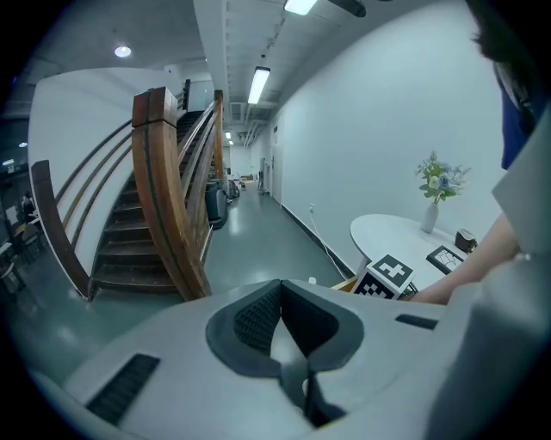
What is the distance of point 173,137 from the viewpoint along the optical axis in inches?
17.25

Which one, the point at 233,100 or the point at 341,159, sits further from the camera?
the point at 233,100

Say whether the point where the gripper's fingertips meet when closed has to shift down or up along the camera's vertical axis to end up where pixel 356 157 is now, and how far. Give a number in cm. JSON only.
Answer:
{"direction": "up", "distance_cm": 53.4}

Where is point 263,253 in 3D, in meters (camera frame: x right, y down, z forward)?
(-0.157, 0.408, 1.431)

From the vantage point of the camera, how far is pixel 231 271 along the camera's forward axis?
1.154 meters

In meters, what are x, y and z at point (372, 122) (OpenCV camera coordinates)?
(0.670, -0.680, 0.674)

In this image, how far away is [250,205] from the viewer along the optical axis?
115.34 inches

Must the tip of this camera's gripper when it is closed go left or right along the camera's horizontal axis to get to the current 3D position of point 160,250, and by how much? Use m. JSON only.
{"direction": "left", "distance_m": 0.588}

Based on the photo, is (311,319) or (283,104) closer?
(311,319)

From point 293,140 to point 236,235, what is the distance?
5.753 feet

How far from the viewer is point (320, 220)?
1.493m

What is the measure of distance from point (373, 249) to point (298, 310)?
329mm

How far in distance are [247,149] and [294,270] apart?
4.198m

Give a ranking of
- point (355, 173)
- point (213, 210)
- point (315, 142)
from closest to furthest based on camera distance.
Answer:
point (355, 173) → point (315, 142) → point (213, 210)

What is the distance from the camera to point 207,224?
158.2 cm

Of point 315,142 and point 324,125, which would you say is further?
point 315,142

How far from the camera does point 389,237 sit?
353 mm

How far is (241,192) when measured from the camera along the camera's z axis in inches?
164.46

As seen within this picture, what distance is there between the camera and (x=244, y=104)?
238.0cm

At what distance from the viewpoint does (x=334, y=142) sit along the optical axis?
43.06 inches

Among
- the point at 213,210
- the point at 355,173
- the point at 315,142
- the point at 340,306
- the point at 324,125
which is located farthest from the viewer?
the point at 213,210

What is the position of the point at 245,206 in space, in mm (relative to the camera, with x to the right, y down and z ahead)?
(-715, -254, 2852)

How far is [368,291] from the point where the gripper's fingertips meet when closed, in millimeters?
143

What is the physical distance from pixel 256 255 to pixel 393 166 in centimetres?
144.0

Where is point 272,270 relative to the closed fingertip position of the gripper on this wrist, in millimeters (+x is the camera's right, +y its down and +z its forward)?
(-59, 455, 1095)

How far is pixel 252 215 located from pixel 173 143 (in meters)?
1.990

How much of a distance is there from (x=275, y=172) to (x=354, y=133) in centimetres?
232.1
